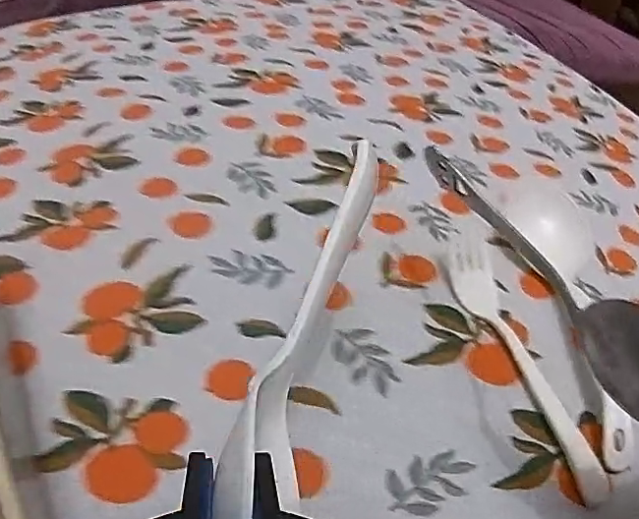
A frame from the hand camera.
- Tell me: point (215, 69) or point (591, 359), which is nearer the camera? Answer in a sentence.
- It looks like point (591, 359) is nearer.
- Between point (133, 478) and point (434, 365), which is nearer the lens? Tell me briefly.
- Should be point (133, 478).
- How much distance separates the camera from point (16, 144)? Tell me briefly.
- Depth: 0.357 meters.
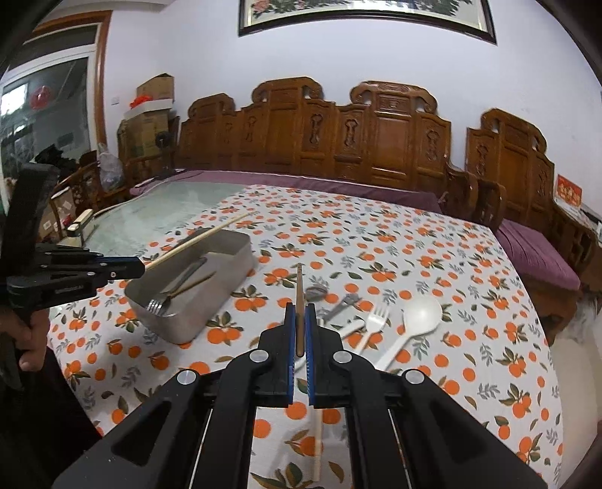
- Tell me: point (259, 271) or point (441, 318), which is nearer the camera? Answer in a sentence.
- It looks like point (441, 318) is nearer.
- Between point (117, 372) and point (155, 94), which is nearer the lens? Tell me briefly.
- Should be point (117, 372).
- How much distance separates the camera from point (371, 173)? Tell me briefly.
- Depth: 1.225 meters.
